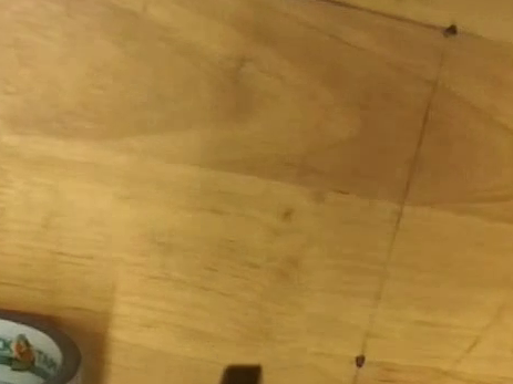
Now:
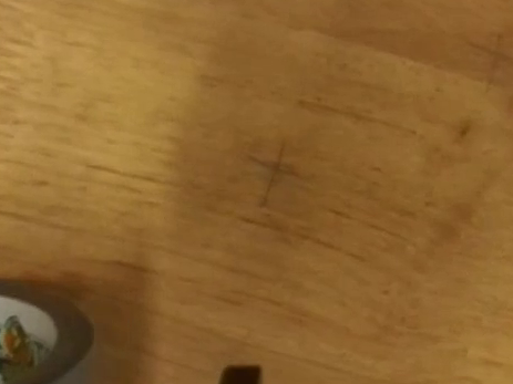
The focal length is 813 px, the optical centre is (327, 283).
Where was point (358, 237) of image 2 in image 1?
[226, 282]
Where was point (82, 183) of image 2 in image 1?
[48, 262]
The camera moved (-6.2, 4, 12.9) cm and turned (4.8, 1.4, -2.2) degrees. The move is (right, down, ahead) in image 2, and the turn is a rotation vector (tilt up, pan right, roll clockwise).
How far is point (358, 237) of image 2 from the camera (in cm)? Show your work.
Same point in image 1: (226, 282)
Lens distortion: small
Corrected for the turn = (226, 282) rotated by (-4.8, -1.4, 2.2) degrees = (204, 346)
Disparity in x = 204 - 358 = -154 px
Pixels from centre = 204 - 327 = -123 px
Depth = (focal length * move right - pixels from centre * move ahead) / disparity = (813 * (-6.2) - (-123) * 12.9) / (-154) = (-5040.6 - (-1586.7)) / (-154) = -3453.9 / (-154) = 22.4 cm
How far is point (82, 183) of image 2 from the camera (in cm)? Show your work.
Same point in image 1: (48, 262)
Lens distortion: small
Corrected for the turn = (48, 262) rotated by (-4.8, -1.4, 2.2) degrees = (25, 319)
Disparity in y = 319 - 183 = 136 px
Pixels from centre = 319 - 283 = 36 px
Depth = (focal length * move down - pixels from centre * move ahead) / disparity = (813 * 4 - 36 * 12.9) / 136 = (3252 - 464.4) / 136 = 2787.6 / 136 = 20.5 cm
